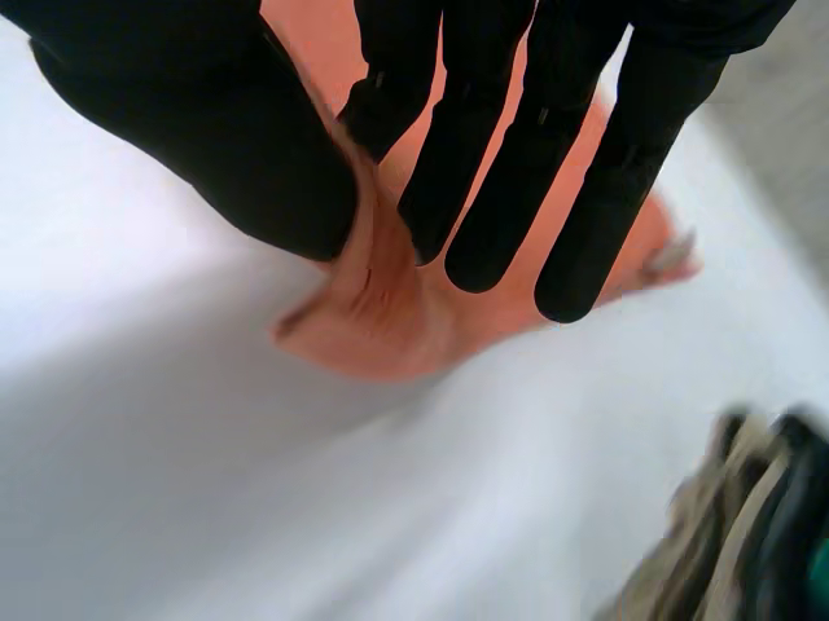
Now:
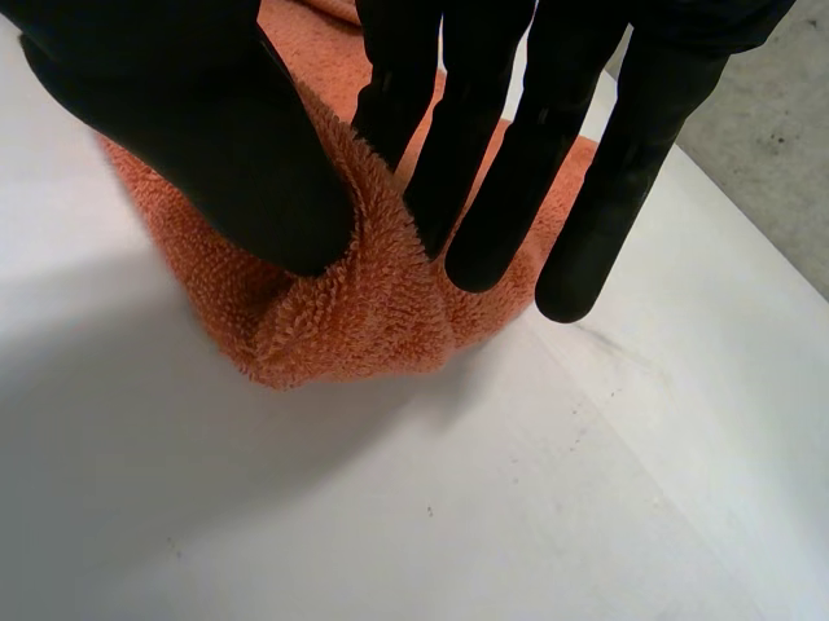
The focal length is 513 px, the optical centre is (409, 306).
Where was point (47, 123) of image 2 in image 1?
out of view
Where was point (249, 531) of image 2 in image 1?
out of view
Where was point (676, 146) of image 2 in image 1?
hidden
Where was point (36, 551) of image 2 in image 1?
out of view
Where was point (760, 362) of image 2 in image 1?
[624, 305]
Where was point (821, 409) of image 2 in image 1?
[687, 360]
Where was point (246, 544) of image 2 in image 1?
out of view
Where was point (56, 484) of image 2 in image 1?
out of view
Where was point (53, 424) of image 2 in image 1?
out of view
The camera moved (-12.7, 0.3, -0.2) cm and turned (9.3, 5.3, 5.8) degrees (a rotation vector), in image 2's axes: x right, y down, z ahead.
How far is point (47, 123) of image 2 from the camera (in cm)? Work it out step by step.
Same point in image 1: out of view, so can't triangulate
Depth: about 14.3 cm
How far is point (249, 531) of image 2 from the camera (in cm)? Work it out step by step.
Same point in image 1: out of view, so can't triangulate
Depth: about 11.2 cm
